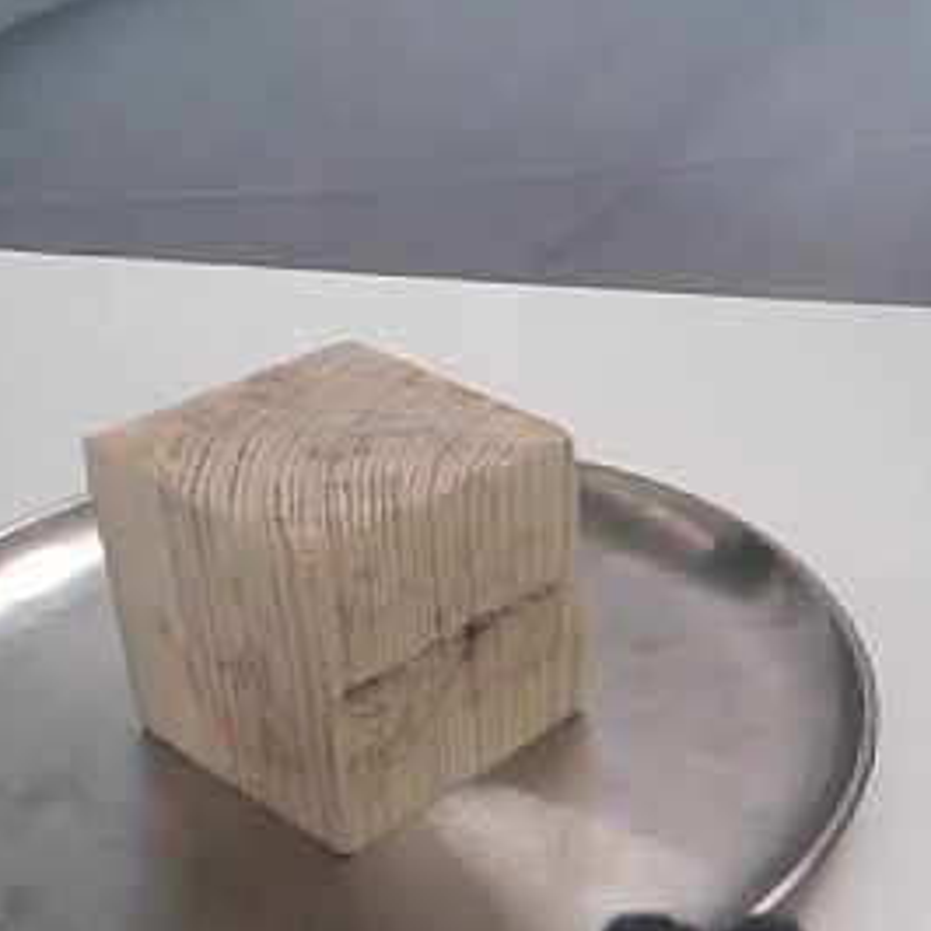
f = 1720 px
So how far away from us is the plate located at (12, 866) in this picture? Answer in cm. ~38.9 centimeters
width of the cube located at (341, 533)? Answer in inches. ~4.4 inches
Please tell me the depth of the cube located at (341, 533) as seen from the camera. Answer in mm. ~360 millimeters
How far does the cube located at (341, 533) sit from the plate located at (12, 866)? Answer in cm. ~11.1 centimeters
